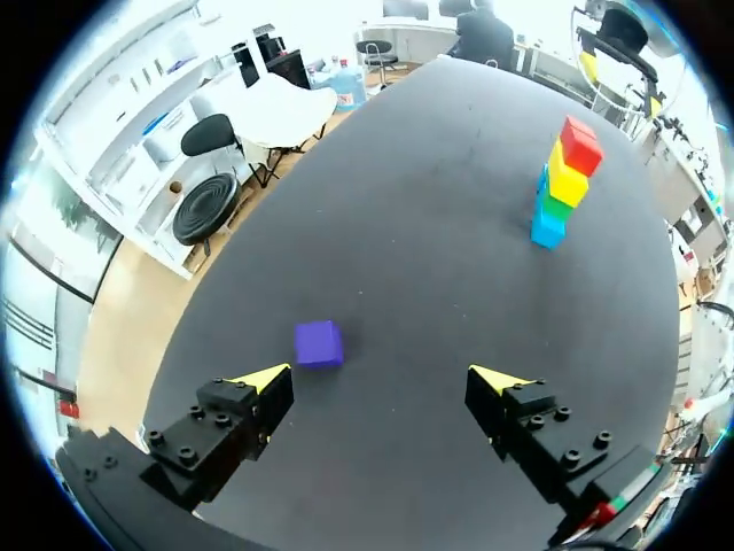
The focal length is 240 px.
| distant one of the surface at (321, 82), the purple cube seen at (318, 343) | The surface at (321, 82). |
| the purple cube seen at (318, 343) distance from the surface at (516, 157) | 35.2 centimetres. |
| the surface at (322, 117) z distance from camera | 103.1 centimetres. |
| distance to the surface at (368, 261) minus distance to the surface at (457, 387) | 5.3 centimetres. |
| the surface at (516, 157) depth (from camera) | 27.8 centimetres. |
| range the surface at (389, 266) to the surface at (321, 82) | 200.1 centimetres. |
| lens-to-surface at (312, 466) distance | 15.9 centimetres. |
